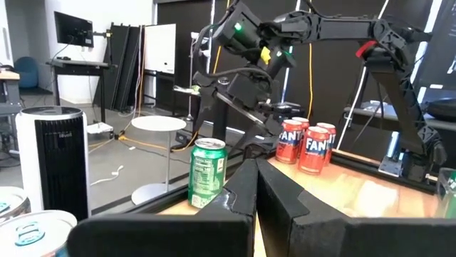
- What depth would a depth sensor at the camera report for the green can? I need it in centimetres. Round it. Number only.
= 40
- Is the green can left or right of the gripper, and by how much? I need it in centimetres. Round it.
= 5 left
